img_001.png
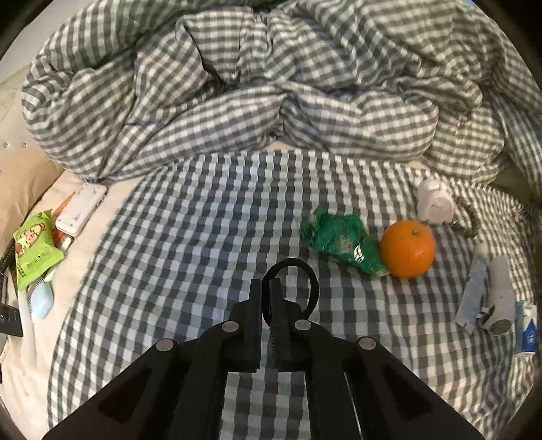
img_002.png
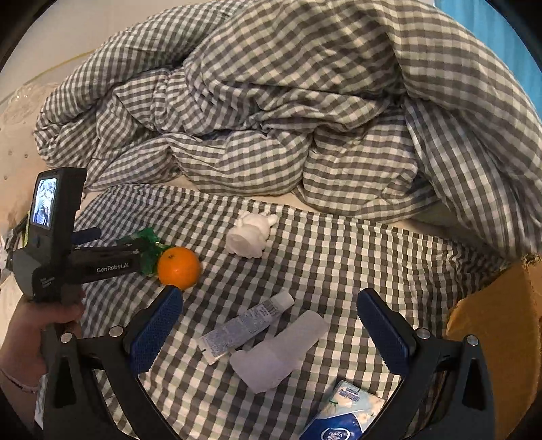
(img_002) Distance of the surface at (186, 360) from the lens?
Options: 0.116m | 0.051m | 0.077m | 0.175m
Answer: 0.175m
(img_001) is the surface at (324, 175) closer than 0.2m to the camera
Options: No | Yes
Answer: No
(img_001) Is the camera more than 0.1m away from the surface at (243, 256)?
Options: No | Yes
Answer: Yes
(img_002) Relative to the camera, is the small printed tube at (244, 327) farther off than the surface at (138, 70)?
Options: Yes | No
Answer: No
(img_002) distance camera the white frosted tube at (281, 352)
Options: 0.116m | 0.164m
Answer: 0.164m
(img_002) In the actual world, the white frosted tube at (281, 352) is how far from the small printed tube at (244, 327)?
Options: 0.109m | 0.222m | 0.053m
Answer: 0.053m
